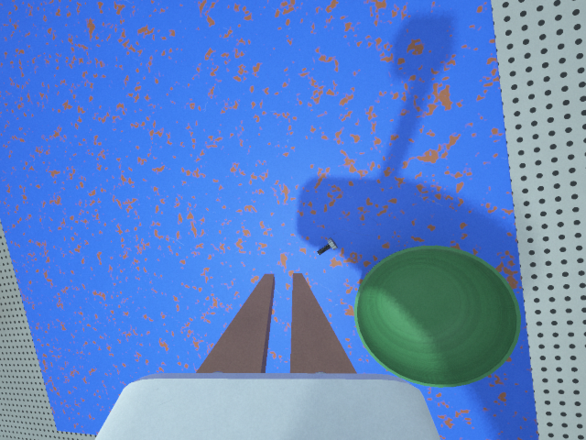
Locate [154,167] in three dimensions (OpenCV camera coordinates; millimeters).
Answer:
(-191, -73, 301)

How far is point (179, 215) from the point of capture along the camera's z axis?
0.983 feet

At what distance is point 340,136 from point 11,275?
9.360 ft

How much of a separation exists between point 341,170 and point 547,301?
135.7cm

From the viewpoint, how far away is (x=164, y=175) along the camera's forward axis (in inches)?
11.75

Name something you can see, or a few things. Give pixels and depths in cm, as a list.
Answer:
- bolt (328, 247): 24.8 cm
- bowl (437, 316): 23.5 cm

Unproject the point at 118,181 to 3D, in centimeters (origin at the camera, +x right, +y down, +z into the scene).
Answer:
(-25.4, -5.7, 31.7)

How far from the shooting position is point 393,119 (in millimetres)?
228

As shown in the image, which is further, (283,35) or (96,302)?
(96,302)

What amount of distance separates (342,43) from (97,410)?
667 millimetres

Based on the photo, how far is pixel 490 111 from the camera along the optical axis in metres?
0.21

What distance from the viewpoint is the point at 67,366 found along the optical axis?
38.5cm

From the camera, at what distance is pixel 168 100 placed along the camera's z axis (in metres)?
0.28

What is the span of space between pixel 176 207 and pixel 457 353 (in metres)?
0.37

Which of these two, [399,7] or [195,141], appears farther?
[195,141]

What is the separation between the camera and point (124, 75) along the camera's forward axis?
0.970ft

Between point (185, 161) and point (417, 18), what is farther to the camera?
point (185, 161)

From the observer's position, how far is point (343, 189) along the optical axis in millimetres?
247
